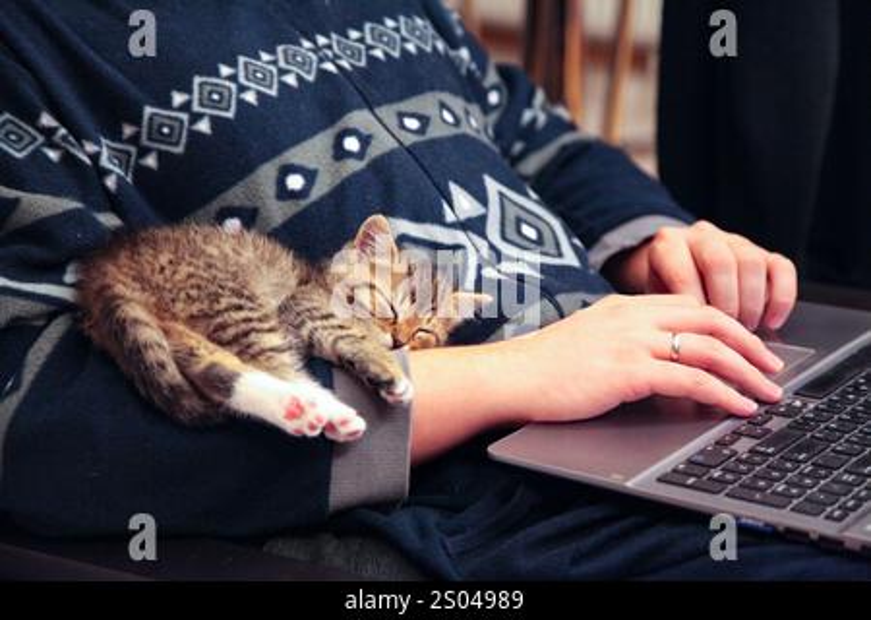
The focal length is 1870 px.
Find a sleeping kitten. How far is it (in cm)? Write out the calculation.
Position in the image: (260, 320)
Edge pixels: (82, 312), (480, 305)
Span in the image = sqrt((480 - 82)^2 + (312 - 305)^2) = 398 px
True span ≈ 23.0 cm
Distance from the camera = focal length * true span / span in the image = 1870 * 23.0 / 398 = 108.1 cm
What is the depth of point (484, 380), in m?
1.053
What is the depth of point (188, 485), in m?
0.987
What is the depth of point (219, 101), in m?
1.117
